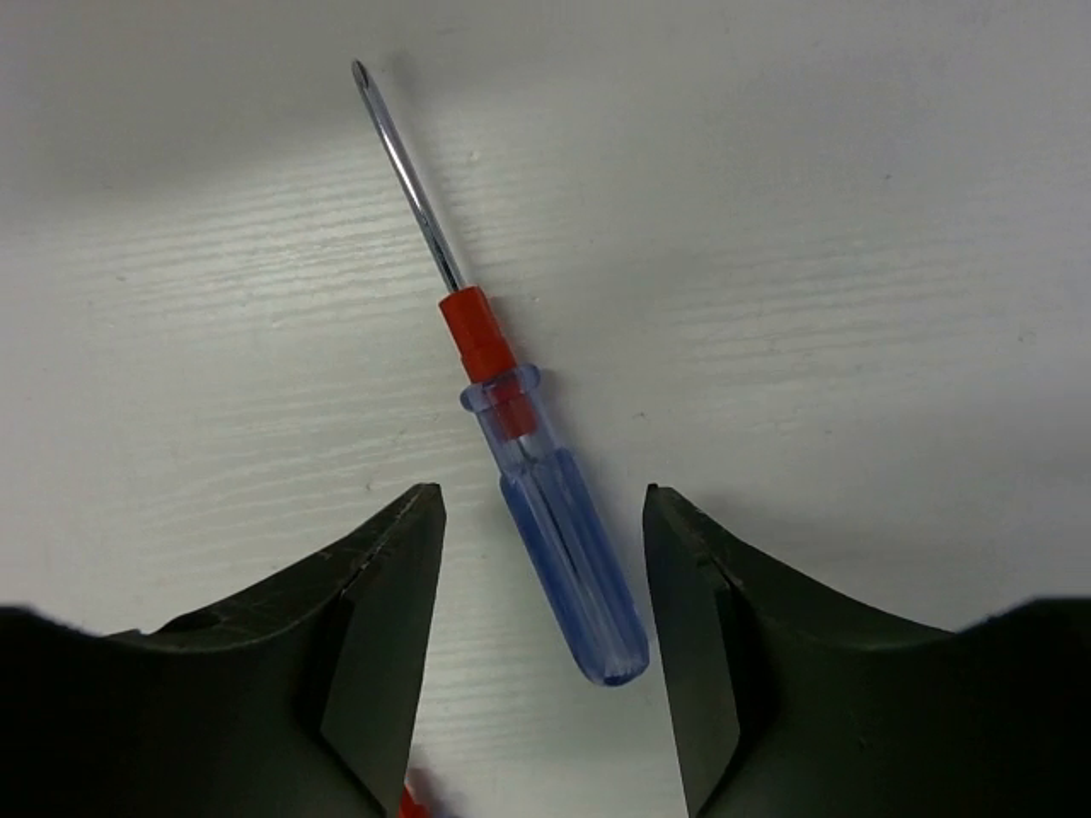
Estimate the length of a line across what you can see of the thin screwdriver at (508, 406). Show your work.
Real size ≈ 16.9 cm
Endpoints: (358, 62), (628, 681)
Apparent size = √((628 − 358)² + (681 − 62)²) = 675 px
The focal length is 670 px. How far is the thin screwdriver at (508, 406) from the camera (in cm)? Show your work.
Distance = focal length × real size / apparent size = 670 × 16.9 / 675 = 16.8 cm
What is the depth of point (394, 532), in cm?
11.1
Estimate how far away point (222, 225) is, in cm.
18.1
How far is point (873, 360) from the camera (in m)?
0.163
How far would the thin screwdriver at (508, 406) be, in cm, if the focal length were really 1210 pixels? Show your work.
Distance = focal length × real size / apparent size = 1210 × 16.9 / 675 = 30.3 cm
